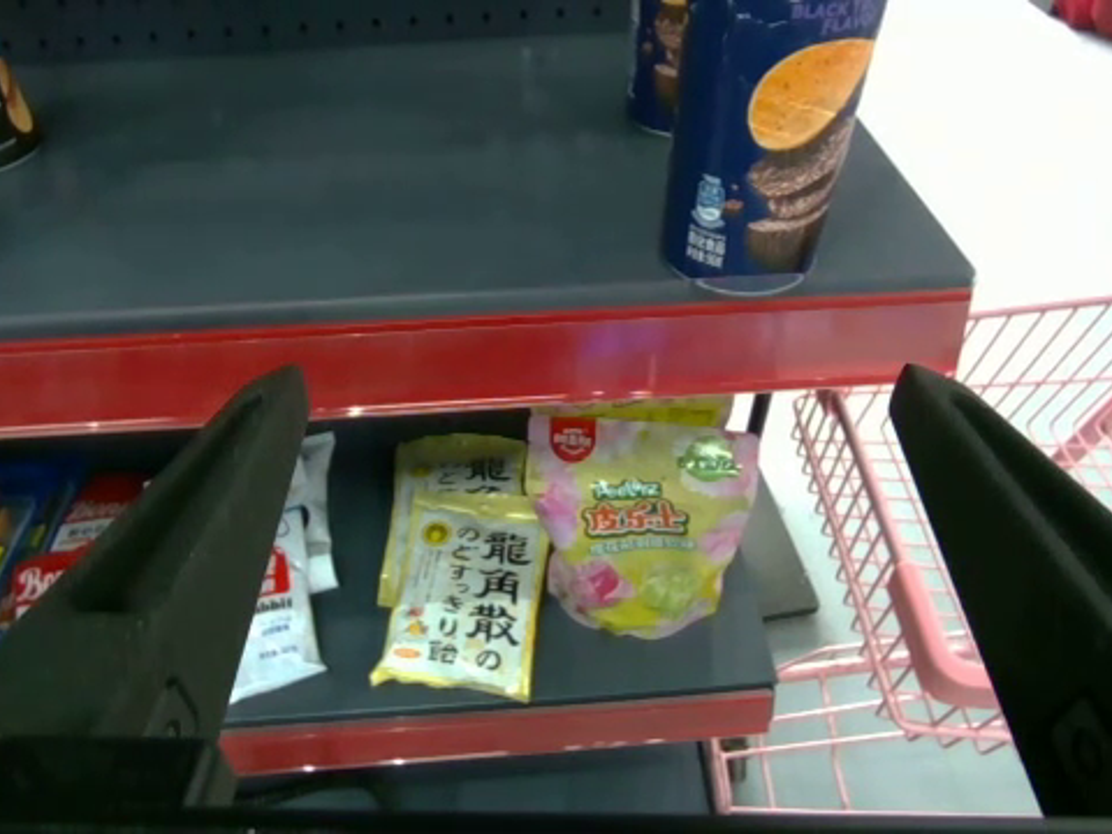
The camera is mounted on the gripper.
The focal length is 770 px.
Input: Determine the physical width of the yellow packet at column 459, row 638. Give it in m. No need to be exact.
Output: 0.12 m
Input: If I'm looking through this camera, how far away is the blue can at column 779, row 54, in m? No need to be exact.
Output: 0.24 m
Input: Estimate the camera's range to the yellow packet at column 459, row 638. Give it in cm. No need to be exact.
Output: 64 cm
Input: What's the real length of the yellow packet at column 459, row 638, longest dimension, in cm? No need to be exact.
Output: 18 cm
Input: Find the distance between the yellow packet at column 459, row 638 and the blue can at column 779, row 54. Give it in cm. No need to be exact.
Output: 52 cm
